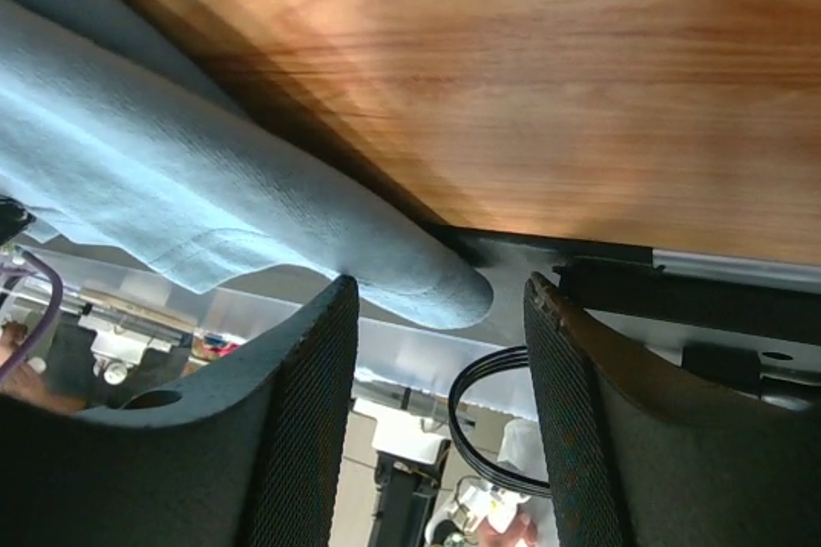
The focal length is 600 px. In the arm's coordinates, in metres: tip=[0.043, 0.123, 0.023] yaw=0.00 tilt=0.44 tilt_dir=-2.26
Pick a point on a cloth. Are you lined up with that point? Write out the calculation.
Cloth: pixel (94, 124)
Going straight down, the gripper lands at: (442, 279)
Offset right in the image ≈ -0.059 m
Offset up in the image ≈ 0.059 m
Image right, in the arm's axes = (cos(yaw), sin(yaw)) = (cos(0.00), sin(0.00)) = (1.000, 0.000)
Image up, in the arm's axes = (-sin(yaw), cos(yaw)) = (0.000, 1.000)
Move = offset right × image right + offset up × image up = -0.059 × (1.000, 0.000) + 0.059 × (0.000, 1.000) = (-0.059, 0.059) m
Target = tip + move = (0.043, 0.123) + (-0.059, 0.059) = (-0.016, 0.182) m
Distance to move = √((-0.059)² + 0.059²) = 0.083 m
Lined up (within 0.02 m)? 0.083 ≥ 0.02, so no
